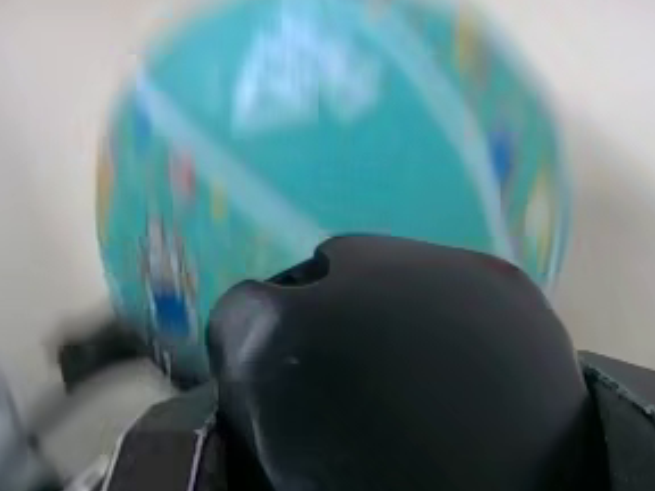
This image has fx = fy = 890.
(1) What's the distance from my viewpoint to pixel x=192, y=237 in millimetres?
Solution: 277 millimetres
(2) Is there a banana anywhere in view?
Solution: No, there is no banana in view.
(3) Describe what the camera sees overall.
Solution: A large, rounded teal object with pale bands and colourful patterned patches sits against a pale, off-white background. A smooth black shape fills much of the lower foreground, with other dark parts around it. The view is blurry, especially towards the back.
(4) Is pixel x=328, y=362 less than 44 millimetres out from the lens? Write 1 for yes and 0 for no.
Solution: 0
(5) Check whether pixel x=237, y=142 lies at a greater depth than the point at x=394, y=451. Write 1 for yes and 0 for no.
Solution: 1
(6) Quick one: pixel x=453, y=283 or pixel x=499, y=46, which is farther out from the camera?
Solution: pixel x=499, y=46
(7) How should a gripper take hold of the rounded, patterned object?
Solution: Gently, with a wide grip.
